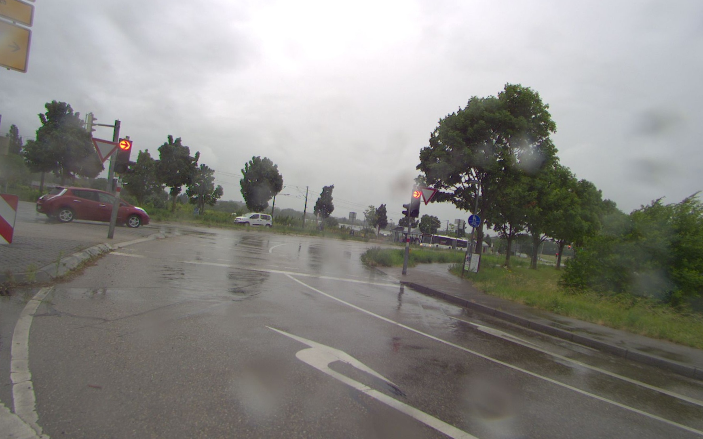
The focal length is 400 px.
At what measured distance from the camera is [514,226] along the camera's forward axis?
27.2 metres

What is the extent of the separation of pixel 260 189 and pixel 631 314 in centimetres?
4798

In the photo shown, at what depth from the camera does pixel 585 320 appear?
9.94m

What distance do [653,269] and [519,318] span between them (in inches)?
421

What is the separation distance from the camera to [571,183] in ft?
112

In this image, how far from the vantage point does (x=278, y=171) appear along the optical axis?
55297mm

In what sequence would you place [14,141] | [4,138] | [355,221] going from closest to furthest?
[14,141] → [4,138] → [355,221]

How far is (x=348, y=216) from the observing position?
221ft

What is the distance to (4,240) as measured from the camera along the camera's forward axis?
6.31m

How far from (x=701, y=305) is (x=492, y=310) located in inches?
475

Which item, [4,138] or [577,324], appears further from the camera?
[4,138]

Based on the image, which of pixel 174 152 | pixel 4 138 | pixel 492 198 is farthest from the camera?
pixel 174 152

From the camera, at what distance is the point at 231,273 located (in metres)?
10.4

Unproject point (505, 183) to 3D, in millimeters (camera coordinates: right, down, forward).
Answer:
(7981, -1775, 20452)

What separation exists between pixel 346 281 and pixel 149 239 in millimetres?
8639

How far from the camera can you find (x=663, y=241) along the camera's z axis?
15.2 m

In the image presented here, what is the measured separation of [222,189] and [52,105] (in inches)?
1078

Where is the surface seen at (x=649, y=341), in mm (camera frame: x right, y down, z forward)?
(6407, 2518, 8309)

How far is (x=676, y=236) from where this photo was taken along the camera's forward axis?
15.6 m

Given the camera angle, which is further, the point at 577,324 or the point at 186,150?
the point at 186,150

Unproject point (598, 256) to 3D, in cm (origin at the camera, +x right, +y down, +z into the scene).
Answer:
(1201, 172, 1894)

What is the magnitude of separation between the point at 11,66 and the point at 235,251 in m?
8.73

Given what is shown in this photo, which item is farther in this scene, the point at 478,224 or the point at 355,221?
the point at 355,221
